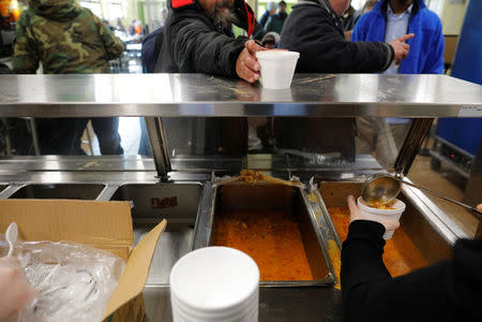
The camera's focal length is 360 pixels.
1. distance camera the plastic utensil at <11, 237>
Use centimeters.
The plastic utensil at <11, 237> sits about 65.6 centimeters away.
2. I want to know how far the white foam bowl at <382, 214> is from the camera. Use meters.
Its depth is about 0.801 meters.
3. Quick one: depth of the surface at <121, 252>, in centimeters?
Its depth is about 69.0 centimeters.
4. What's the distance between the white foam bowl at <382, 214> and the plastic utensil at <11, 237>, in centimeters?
Somewhere around 74.6 centimeters.
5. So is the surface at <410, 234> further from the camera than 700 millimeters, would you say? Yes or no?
yes
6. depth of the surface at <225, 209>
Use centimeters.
It's roughly 106.6 centimeters from the lens.
